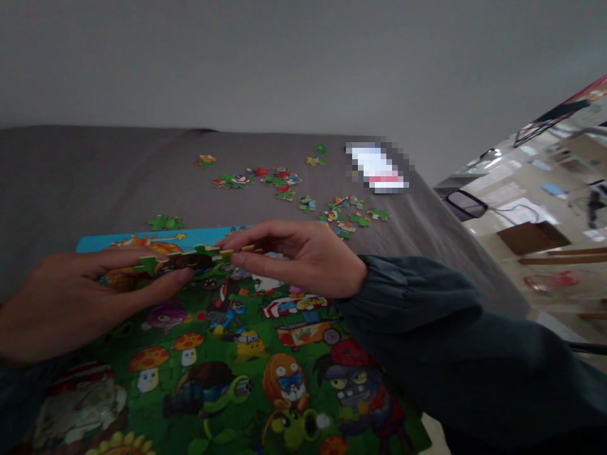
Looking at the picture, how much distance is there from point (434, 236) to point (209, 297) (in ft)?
1.151

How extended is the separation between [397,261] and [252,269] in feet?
0.440

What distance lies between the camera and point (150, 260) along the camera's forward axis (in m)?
0.137

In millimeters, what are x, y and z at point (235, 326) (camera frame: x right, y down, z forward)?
(-67, 131, 194)

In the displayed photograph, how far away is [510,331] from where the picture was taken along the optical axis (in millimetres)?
191

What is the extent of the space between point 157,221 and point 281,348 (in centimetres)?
23.7

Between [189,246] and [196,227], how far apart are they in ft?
0.127

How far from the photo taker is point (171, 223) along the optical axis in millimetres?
242

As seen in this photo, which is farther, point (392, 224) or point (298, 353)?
point (392, 224)

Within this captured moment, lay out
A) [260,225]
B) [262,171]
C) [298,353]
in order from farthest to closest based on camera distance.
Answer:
[262,171] > [298,353] > [260,225]

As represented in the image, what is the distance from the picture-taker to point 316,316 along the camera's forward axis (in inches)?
8.74

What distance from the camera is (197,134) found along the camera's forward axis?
336mm

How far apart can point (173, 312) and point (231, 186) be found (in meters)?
0.222

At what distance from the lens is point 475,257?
346mm

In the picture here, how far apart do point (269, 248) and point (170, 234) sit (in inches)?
5.12

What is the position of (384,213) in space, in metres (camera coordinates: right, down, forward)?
(0.132, -0.030, 0.351)

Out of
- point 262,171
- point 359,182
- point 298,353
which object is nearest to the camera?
point 298,353

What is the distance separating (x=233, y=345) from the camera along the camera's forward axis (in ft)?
0.604

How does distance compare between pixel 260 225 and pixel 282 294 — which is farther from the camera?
pixel 282 294

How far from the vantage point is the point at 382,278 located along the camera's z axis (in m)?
0.162

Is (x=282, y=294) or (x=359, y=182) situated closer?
(x=282, y=294)

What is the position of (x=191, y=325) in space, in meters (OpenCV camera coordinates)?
(-0.107, 0.125, 0.183)

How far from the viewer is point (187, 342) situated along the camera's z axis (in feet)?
0.568
